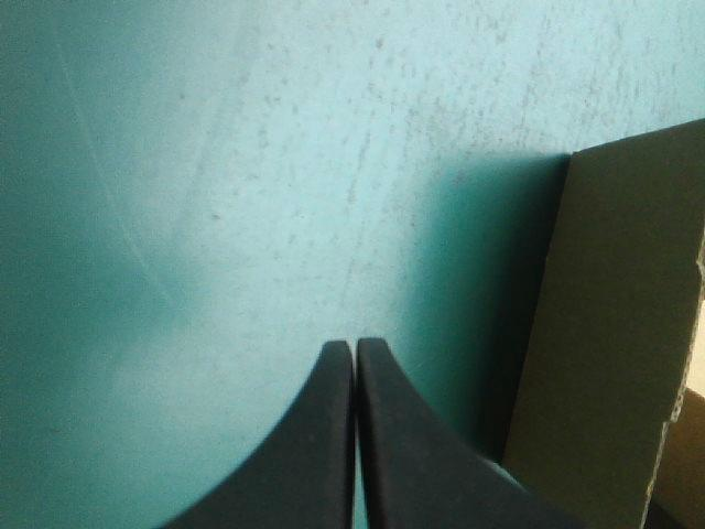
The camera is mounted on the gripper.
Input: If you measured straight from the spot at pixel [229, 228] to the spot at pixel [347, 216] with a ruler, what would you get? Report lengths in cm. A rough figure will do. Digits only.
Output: 6
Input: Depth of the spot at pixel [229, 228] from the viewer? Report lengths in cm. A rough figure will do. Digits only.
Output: 24
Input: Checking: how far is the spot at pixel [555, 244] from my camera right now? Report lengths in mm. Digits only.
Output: 310
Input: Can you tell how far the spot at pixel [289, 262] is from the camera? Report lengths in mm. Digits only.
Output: 248
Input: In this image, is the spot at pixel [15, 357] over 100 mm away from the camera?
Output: yes
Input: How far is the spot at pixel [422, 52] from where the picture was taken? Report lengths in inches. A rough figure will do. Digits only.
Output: 11
